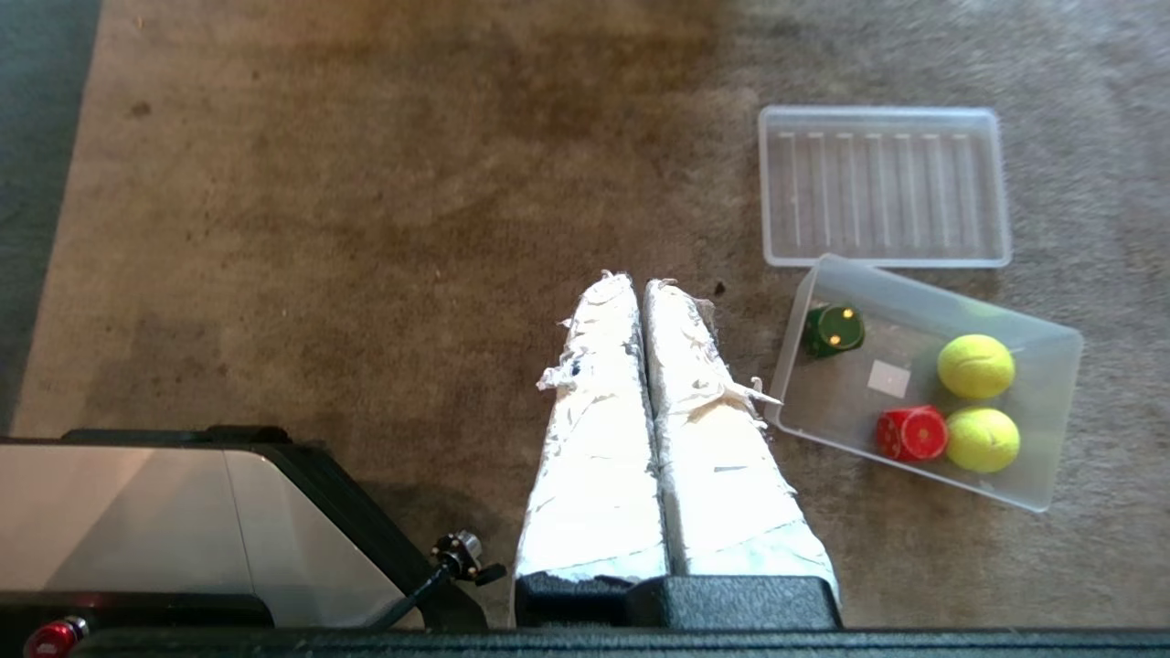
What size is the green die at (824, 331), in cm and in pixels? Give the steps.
Real span ≈ 5.8 cm
Opposite edges: (803, 337), (862, 321)
Span in the image = sqrt((862 - 803)^2 + (337 - 321)^2) = 61 px
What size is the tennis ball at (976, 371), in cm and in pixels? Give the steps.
Real span ≈ 6.4 cm
Opposite edges: (976, 334), (976, 398)
Span in the image = 398 - 334 = 64 px
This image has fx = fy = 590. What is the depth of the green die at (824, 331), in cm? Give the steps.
Distance from the camera = focal length * real span / span in the image = 590 * 5.8 / 61 = 56.1 cm
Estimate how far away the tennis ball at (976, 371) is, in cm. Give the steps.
Distance from the camera = focal length * real span / span in the image = 590 * 6.4 / 64 = 59.0 cm
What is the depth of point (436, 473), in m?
0.62
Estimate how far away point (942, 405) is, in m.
0.62
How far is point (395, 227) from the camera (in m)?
0.65
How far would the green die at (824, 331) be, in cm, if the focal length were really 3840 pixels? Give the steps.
Distance from the camera = focal length * real span / span in the image = 3840 * 5.8 / 61 = 365.1 cm
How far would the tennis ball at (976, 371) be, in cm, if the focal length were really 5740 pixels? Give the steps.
Distance from the camera = focal length * real span / span in the image = 5740 * 6.4 / 64 = 574.0 cm
